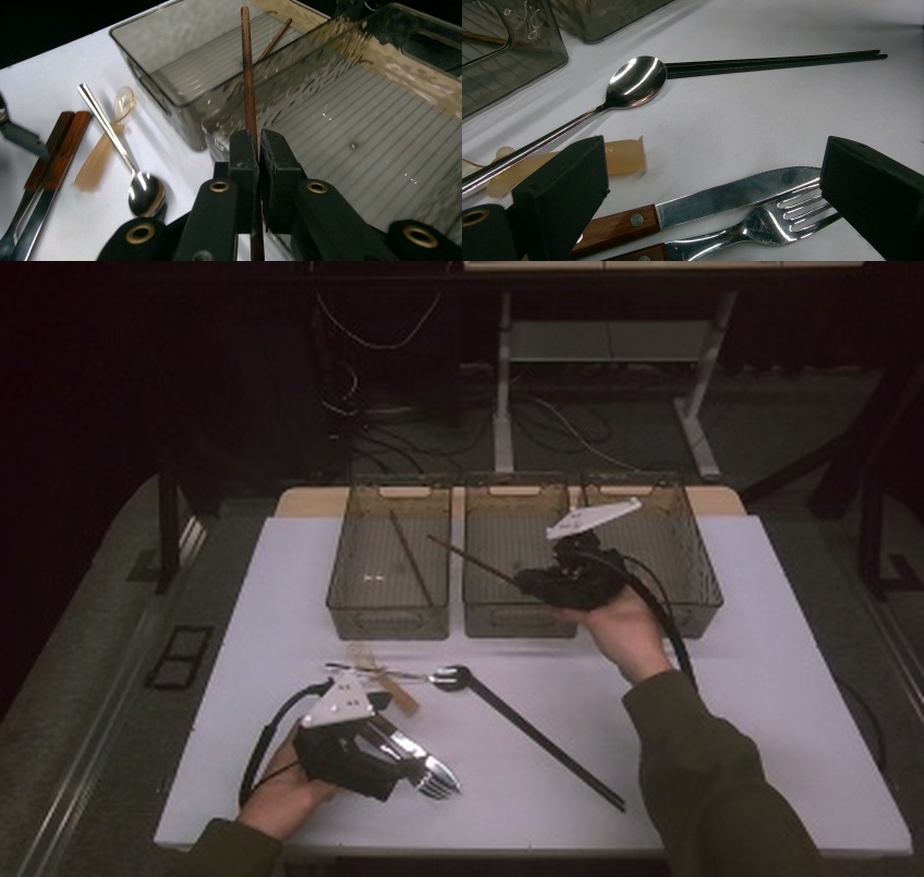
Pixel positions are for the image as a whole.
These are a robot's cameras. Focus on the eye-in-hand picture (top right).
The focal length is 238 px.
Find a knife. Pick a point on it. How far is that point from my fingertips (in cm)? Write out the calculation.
Where the fingertips would meet: pixel (713, 146), depth ≈ 11.4 cm
Knife: pixel (723, 201), depth ≈ 12.5 cm
Ahead = object depth - fingertip depth = 12.5 - 11.4 = 1.1 cm
Right of the fingertips ≈ 0.7 cm
Down from the fingertips ≈ 3.0 cm
Total distance = √(ahead² + right² + down²) = √(1.1² + 0.7² + 3.0²) = 3.3 cm
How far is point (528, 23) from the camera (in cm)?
14.9
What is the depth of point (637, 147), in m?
0.131
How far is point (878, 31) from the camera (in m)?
0.276
